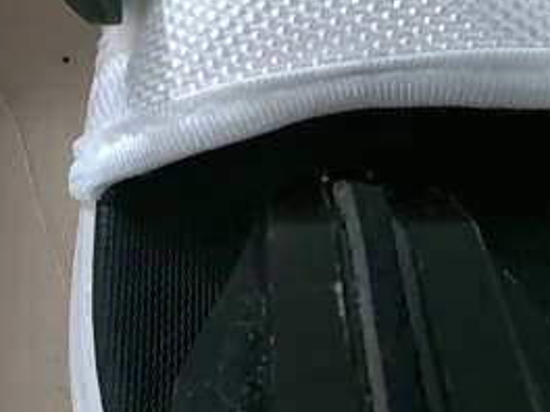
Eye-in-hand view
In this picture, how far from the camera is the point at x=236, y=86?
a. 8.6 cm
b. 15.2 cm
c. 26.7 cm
a
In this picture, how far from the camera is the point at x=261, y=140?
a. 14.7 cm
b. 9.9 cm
b
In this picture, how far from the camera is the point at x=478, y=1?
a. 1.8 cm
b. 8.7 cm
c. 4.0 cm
b
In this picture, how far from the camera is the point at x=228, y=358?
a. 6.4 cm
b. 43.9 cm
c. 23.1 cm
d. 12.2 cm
a
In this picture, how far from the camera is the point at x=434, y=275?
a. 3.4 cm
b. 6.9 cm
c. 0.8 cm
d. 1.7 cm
b
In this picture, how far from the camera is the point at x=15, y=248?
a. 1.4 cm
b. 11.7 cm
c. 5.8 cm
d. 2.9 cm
b
